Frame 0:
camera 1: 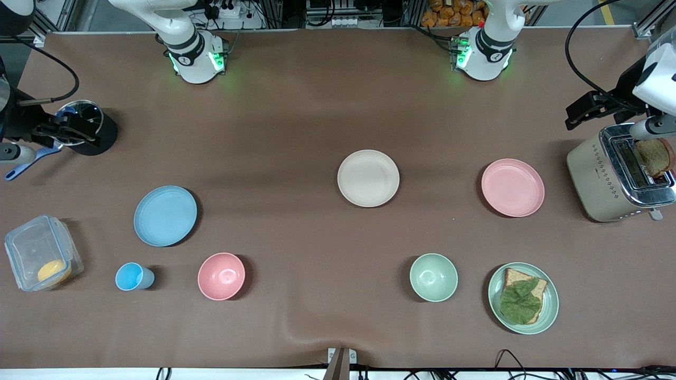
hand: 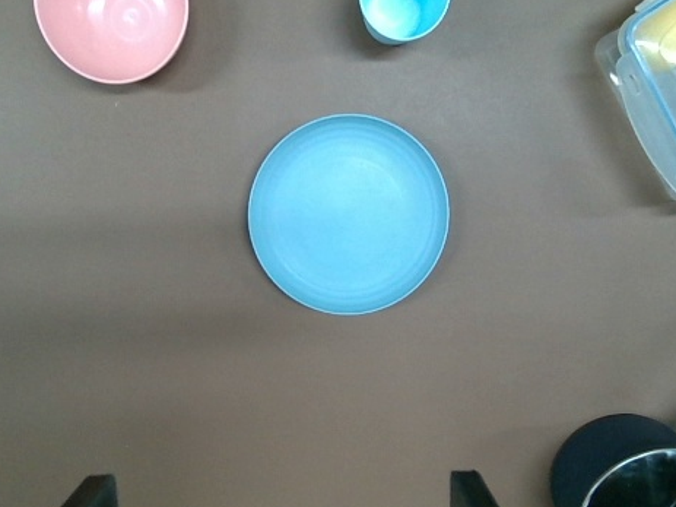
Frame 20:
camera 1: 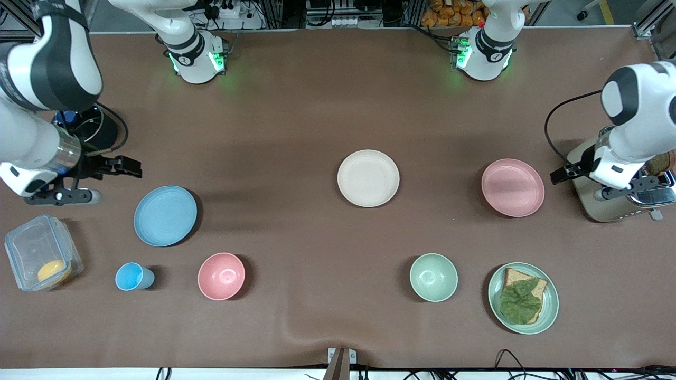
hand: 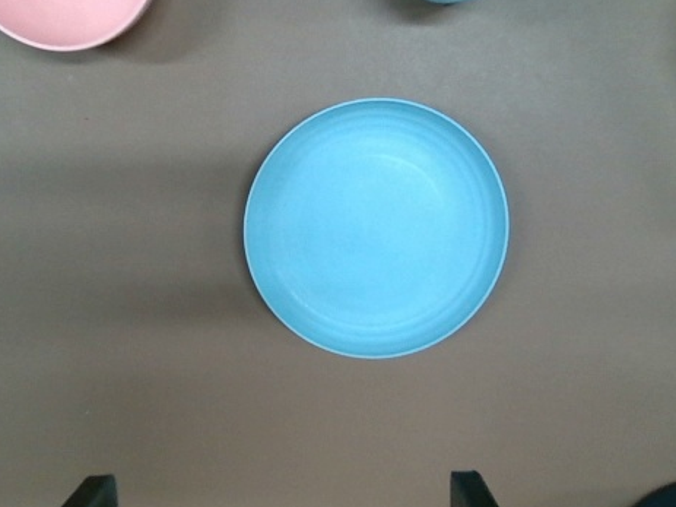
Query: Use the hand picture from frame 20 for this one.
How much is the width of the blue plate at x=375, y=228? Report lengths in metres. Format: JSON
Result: {"estimate_m": 0.203}
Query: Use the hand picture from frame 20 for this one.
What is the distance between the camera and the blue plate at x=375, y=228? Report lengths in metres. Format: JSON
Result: {"estimate_m": 0.446}
